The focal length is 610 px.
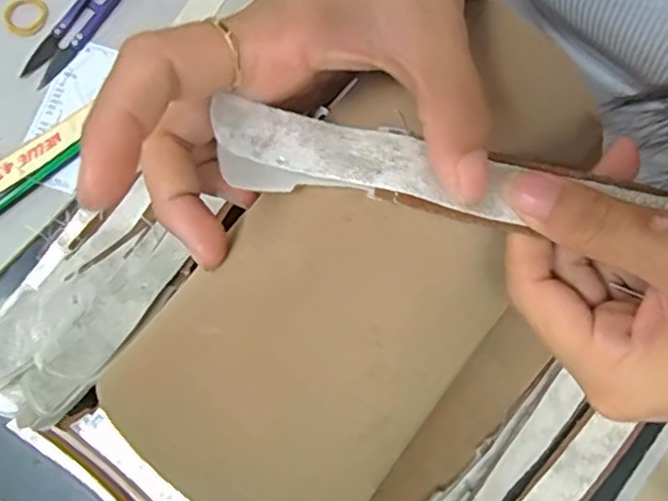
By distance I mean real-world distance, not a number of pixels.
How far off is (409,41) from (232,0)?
0.861ft

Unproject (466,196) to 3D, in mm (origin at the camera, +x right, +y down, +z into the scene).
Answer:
(40, -16, 179)

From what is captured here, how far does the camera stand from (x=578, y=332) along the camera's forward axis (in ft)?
0.572

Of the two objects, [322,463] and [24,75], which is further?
[24,75]

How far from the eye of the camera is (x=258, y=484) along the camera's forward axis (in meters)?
0.178

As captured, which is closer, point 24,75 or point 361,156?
point 361,156

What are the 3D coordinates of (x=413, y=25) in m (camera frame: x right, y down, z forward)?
(0.024, -0.067, 0.178)

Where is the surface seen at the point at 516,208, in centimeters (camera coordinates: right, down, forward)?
(5.7, -1.3, 18.6)

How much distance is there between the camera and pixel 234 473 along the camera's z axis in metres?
0.177

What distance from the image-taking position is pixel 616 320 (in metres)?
0.174

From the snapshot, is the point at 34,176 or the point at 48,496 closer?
the point at 48,496

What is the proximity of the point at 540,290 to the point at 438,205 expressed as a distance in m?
0.040

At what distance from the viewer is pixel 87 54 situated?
399 millimetres

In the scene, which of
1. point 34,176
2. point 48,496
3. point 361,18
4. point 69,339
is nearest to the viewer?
point 361,18

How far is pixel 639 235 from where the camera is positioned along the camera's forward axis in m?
0.163

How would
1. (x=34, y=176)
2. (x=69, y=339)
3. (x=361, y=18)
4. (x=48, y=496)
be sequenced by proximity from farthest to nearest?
(x=34, y=176), (x=48, y=496), (x=69, y=339), (x=361, y=18)

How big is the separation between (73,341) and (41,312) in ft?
0.089

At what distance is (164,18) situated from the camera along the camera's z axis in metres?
0.400

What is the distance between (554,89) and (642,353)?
94mm

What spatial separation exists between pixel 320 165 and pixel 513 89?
73 millimetres

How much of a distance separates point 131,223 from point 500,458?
0.204m

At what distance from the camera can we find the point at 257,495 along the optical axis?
7.00 inches

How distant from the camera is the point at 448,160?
0.177 meters
